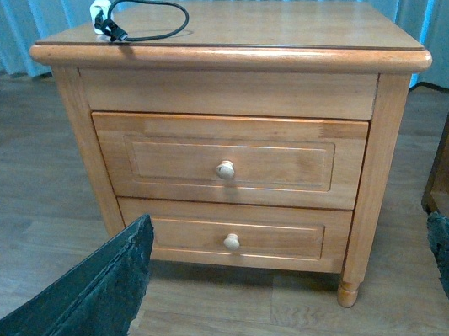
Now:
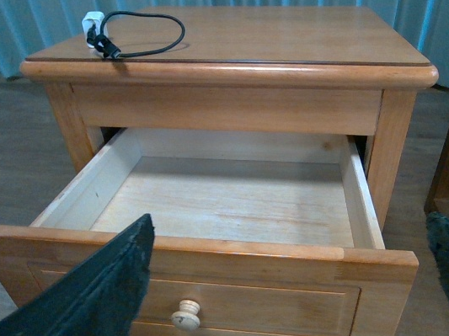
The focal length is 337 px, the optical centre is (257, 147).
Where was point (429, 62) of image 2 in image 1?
[423, 47]
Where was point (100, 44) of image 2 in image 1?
[107, 28]
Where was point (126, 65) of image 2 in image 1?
[132, 48]
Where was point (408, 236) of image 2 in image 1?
[406, 228]
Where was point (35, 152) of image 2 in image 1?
[38, 146]
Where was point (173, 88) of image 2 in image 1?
[177, 71]
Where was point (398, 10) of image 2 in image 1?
[397, 10]
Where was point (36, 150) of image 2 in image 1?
[39, 144]
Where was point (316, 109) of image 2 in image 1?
[314, 93]
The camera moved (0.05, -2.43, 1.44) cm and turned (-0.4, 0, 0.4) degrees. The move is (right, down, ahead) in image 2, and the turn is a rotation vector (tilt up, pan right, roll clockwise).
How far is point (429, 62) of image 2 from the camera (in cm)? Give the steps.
Match in image 1: (423, 47)
Lens distortion: small
Corrected for the turn = (423, 47) rotated by (0.4, 0, -0.4) degrees = (423, 43)
Shift in y = 43 - 62 = -19 px
Pixels from centre = 43 - 147 = -104 px
Depth = (focal length * move down - pixels from centre * move ahead) / shift = (337 * (-2.43) - (-104) * 1.44) / (-19) = (-818.91 - (-149.76)) / (-19) = -669.15 / (-19) = 35.2 cm
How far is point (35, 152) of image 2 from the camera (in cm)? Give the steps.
Match in image 1: (38, 146)
Lens distortion: small
Corrected for the turn = (38, 146) rotated by (0.4, 0, -0.4) degrees = (38, 145)
Shift in y = 145 - 152 = -7 px, too small to triangulate
Depth by eye ~ 121.2 cm
